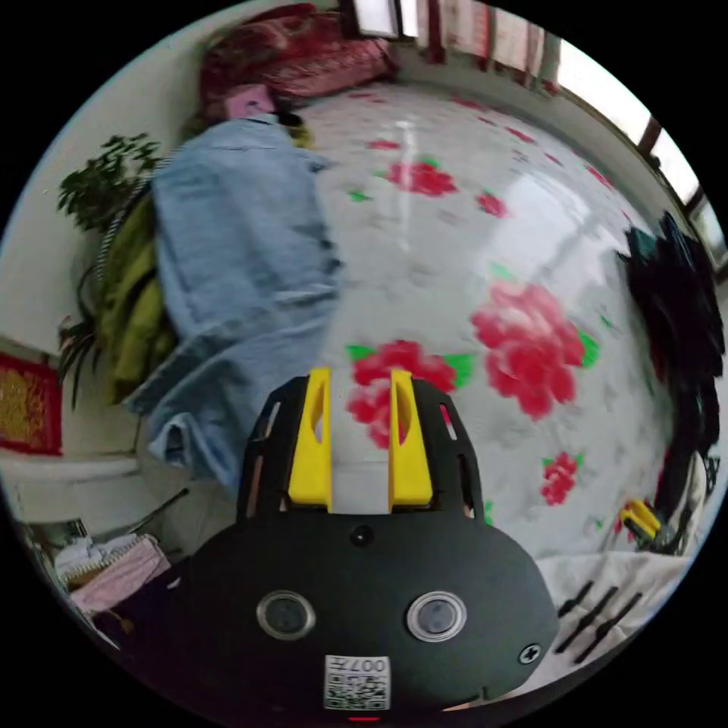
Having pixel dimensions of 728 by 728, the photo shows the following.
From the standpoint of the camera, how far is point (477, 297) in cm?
28.2

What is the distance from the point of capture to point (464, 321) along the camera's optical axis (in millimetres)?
278

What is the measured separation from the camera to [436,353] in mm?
274

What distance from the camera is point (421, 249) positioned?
296 mm

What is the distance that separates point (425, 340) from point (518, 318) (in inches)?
6.39

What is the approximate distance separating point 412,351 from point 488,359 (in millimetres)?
112

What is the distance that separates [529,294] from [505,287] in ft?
0.161

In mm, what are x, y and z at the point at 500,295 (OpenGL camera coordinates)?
(211, 116, -284)

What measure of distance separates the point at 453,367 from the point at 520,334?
12.8cm

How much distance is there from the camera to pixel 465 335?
0.908ft

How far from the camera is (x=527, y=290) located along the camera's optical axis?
28.2 cm

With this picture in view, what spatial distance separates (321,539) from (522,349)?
0.342m

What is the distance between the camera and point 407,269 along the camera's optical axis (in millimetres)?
284

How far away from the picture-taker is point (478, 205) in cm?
31.9

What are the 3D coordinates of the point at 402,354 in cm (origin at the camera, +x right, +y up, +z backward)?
(4.8, 2.0, -27.5)

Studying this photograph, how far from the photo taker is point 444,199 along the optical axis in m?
0.322

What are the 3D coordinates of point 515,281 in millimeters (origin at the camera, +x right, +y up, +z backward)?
(249, 146, -286)
